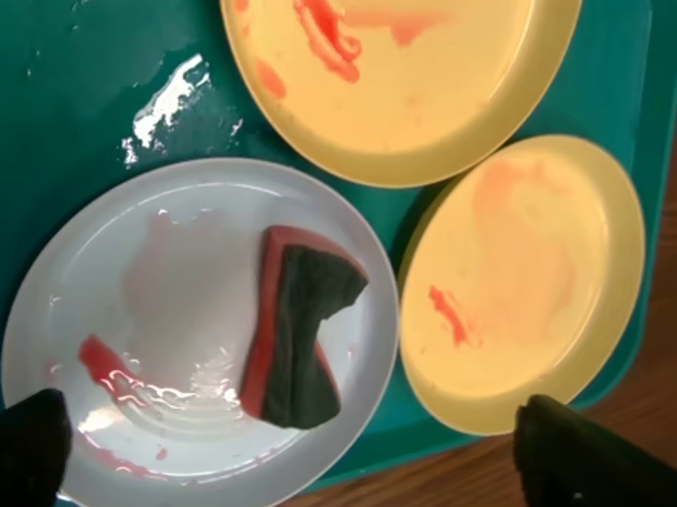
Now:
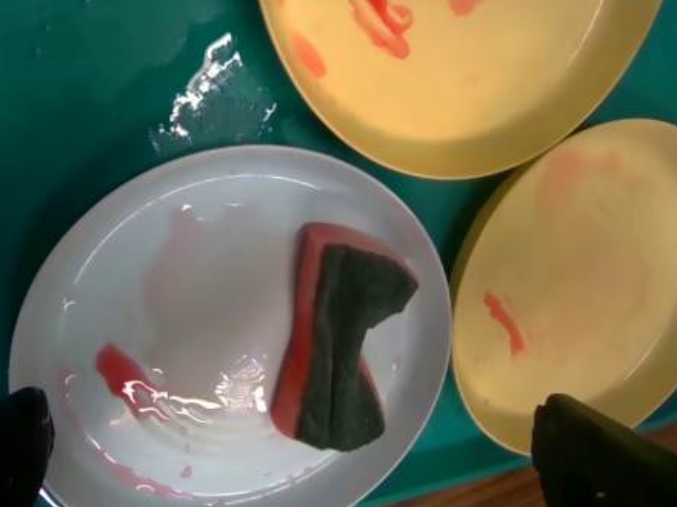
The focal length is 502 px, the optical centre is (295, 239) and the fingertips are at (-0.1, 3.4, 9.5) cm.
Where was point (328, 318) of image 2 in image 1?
[288, 310]
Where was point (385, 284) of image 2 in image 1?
[338, 280]
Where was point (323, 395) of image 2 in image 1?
[285, 379]
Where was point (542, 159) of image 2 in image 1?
[477, 168]
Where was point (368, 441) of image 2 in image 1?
[325, 420]
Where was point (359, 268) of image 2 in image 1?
[314, 265]
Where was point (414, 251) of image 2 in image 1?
[365, 250]
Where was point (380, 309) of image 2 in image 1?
[333, 302]
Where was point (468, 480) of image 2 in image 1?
[419, 457]
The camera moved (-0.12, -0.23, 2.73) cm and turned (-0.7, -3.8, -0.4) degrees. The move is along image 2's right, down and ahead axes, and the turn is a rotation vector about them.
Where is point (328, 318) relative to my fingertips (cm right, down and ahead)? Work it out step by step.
Same point in image 1: (288, 310)
Lens distortion: small
With the camera's turn undone = (288, 310) rotated by (0.7, 3.8, 0.4) degrees = (321, 304)
Shift in y = 304 - 318 = -14 px
Pixels from centre = 304 - 239 = 65 px
Depth = (focal length · move down - pixels from centre · move ahead) / shift = (502 · (-0.23) - 65 · 2.73) / (-14) = (-115.46 - 177.45) / (-14) = -292.91 / (-14) = 20.9 cm
Right of the camera = (x - centre x) · depth / focal length = (328 - 295) · 20.9 / 502 = 1.4 cm
Down from the camera = (y - centre y) · depth / focal length = (318 - 239) · 20.9 / 502 = 3.3 cm
Offset = (right, down, depth) - fingertips = (1.4, 3.3, 20.9) - (-0.1, 3.4, 9.5) = (1.5, -0.1, 11.4) cm
Between the fingers? no
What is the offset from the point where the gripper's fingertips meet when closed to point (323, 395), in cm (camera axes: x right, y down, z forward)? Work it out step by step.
Same point in image 1: (285, 379)
Lens distortion: small
With the camera's turn undone = (285, 379) rotated by (0.7, 3.8, 0.4) degrees = (317, 373)
Shift in y = 373 - 395 = -22 px
Pixels from centre = 373 - 239 = 134 px
Depth = (focal length · move down - pixels from centre · move ahead) / shift = (502 · (-0.23) - 134 · 2.73) / (-22) = (-115.46 - 365.82) / (-22) = -481.28 / (-22) = 21.9 cm
Right of the camera = (x - centre x) · depth / focal length = (323 - 295) · 21.9 / 502 = 1.2 cm
Down from the camera = (y - centre y) · depth / focal length = (395 - 239) · 21.9 / 502 = 6.8 cm
Offset = (right, down, depth) - fingertips = (1.2, 6.8, 21.9) - (-0.1, 3.4, 9.5) = (1.3, 3.4, 12.4) cm
Between the fingers? no
